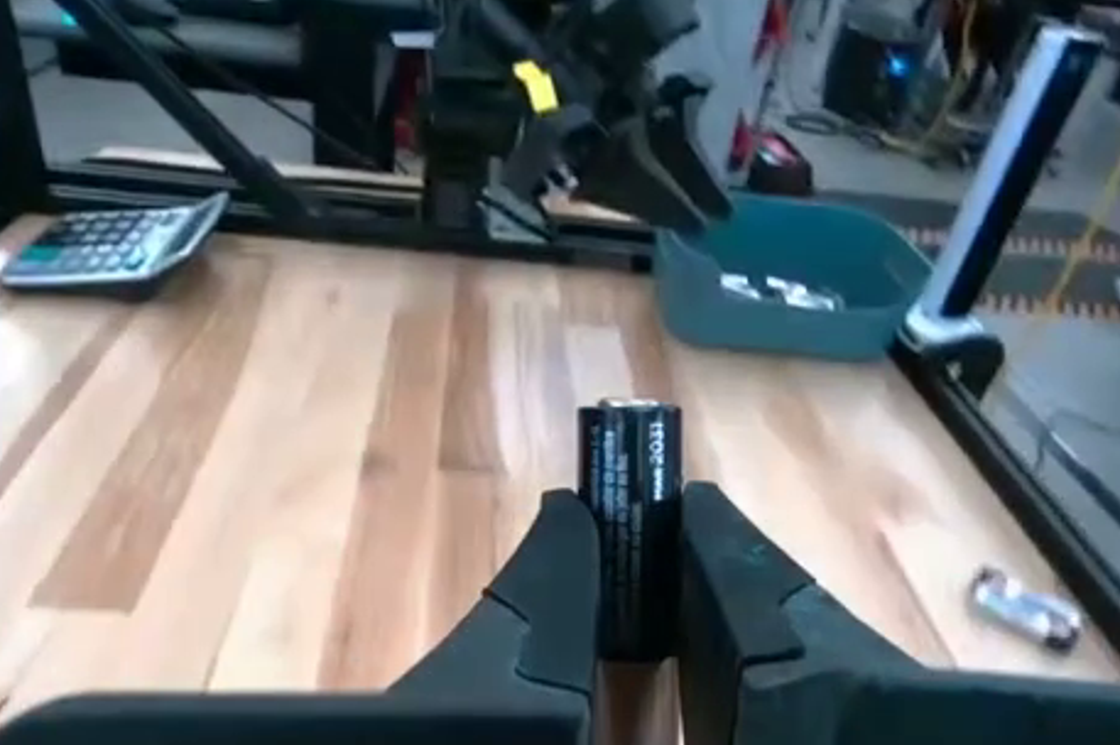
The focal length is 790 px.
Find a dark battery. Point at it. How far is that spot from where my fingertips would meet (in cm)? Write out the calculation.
Where the fingertips would meet: pixel (601, 532), depth ≈ 10.9 cm
Dark battery: pixel (628, 469), depth ≈ 10.0 cm
Ahead = object depth - fingertip depth = 10.0 - 10.9 = -0.9 cm
Right of the fingertips ≈ 0.3 cm
Down from the fingertips ≈ -0.9 cm
Distance = √(ahead² + right² + down²) = √((-0.9)² + 0.3² + (-0.9)²) = 1.3 cm
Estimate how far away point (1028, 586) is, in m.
0.441
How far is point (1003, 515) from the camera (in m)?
0.490
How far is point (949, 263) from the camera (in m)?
2.547
